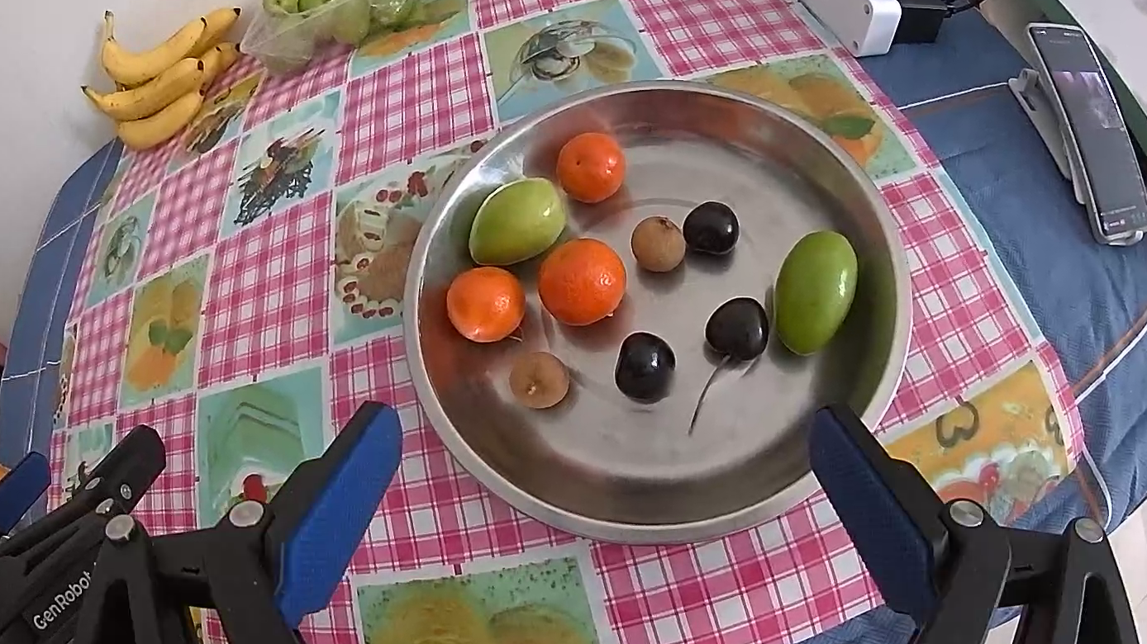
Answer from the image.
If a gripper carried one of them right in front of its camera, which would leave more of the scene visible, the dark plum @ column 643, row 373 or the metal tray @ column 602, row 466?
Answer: The dark plum.
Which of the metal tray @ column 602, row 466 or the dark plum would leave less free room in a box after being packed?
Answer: The metal tray.
